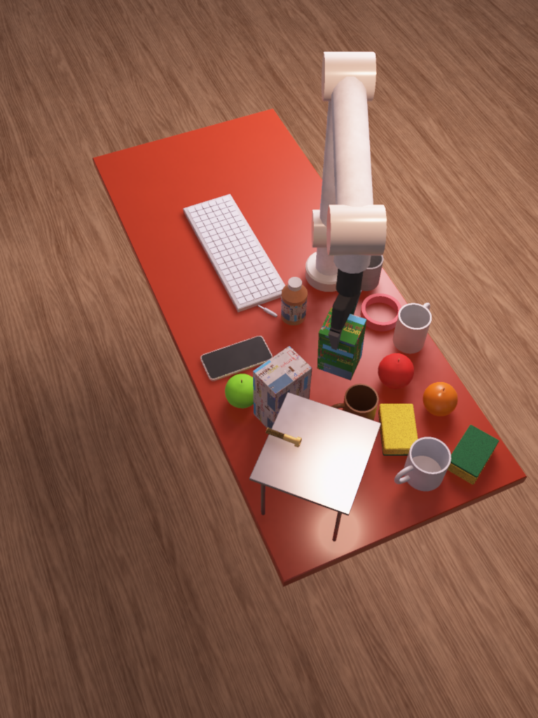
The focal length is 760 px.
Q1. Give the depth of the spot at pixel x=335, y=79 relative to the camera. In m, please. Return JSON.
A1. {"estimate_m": 1.34}

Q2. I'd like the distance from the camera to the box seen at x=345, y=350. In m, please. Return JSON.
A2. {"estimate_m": 1.45}

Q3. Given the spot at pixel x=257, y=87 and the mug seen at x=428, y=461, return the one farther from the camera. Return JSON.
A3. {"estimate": "spot at pixel x=257, y=87"}

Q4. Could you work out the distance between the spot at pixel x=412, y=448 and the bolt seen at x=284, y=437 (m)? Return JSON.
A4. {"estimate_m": 0.29}

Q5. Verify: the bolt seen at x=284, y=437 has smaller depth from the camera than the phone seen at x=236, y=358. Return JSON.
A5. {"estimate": true}

